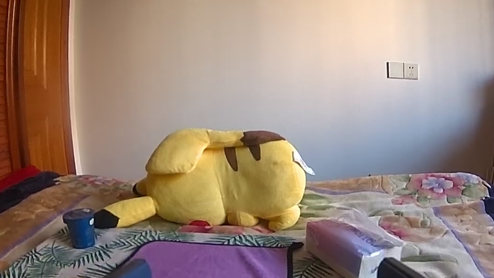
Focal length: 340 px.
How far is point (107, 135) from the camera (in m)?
1.887
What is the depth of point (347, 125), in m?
1.711
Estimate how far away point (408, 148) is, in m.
1.695
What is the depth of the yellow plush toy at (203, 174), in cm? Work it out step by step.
Physical size ≈ 21.3 cm
Edges: (203, 220), (204, 129)
Apparent size = √((204 − 203)² + (220 − 129)²) = 91 px
Depth = focal length × physical size / apparent size = 340 × 21.3 / 91 = 79.6 cm
